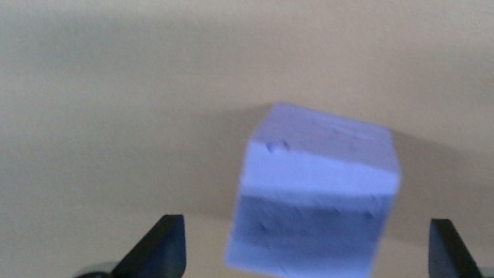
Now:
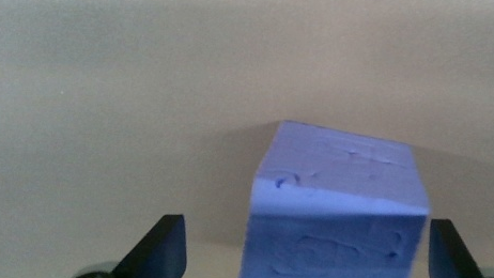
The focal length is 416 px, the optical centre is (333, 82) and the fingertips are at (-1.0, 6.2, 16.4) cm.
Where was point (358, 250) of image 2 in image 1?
[338, 210]
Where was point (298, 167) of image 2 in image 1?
[288, 136]
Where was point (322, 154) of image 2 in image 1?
[310, 129]
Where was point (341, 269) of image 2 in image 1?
[322, 228]
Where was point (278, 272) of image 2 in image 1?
[266, 228]
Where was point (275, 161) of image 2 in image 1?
[267, 131]
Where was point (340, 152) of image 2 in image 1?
[326, 128]
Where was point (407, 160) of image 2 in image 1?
[386, 139]
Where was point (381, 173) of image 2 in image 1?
[361, 146]
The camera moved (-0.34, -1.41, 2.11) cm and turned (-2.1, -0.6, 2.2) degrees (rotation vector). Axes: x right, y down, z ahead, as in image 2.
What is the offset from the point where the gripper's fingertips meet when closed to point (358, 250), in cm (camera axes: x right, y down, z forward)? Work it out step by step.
Same point in image 1: (338, 210)
Lens distortion: small
Without the rotation = (338, 210) rotated by (2.1, 0.6, -2.2) degrees = (347, 193)
Parallax in y = 193 − 250 = -57 px
Pixels from centre = 193 − 82 = 111 px
Depth = (focal length × move down − pixels from centre × move ahead) ÷ parallax = (416 × (-1.41) − 111 × 2.11) ÷ (-57) = (-586.56 − 234.21) ÷ (-57) = -820.77 ÷ (-57) = 14.4 cm
Right of the camera = (x − centre x) × depth ÷ focal length = (358 − 333) × 14.4 ÷ 416 = 0.9 cm
Down from the camera = (y − centre y) × depth ÷ focal length = (250 − 82) × 14.4 ÷ 416 = 5.8 cm
From the fingertips = (right, down, depth) − fingertips = (0.9, 5.8, 14.4) − (-1.0, 6.2, 16.4) = (1.9, -0.4, -2.0) cm
Between the fingers? yes
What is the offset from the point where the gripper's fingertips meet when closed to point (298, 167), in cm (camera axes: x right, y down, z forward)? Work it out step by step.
Same point in image 1: (288, 136)
Lens distortion: small
Without the rotation = (288, 136) rotated by (2.1, 0.6, -2.2) degrees = (294, 122)
Parallax in y = 122 − 167 = -45 px
Pixels from centre = 122 − 82 = 40 px
Depth = (focal length × move down − pixels from centre × move ahead) ÷ parallax = (416 × (-1.41) − 40 × 2.11) ÷ (-45) = (-586.56 − 84.4) ÷ (-45) = -670.96 ÷ (-45) = 14.9 cm
Right of the camera = (x − centre x) × depth ÷ focal length = (298 − 333) × 14.9 ÷ 416 = -1.3 cm
Down from the camera = (y − centre y) × depth ÷ focal length = (167 − 82) × 14.9 ÷ 416 = 3.0 cm
From the fingertips = (right, down, depth) − fingertips = (-1.3, 3.0, 14.9) − (-1.0, 6.2, 16.4) = (-0.3, -3.2, -1.5) cm
Between the fingers? no
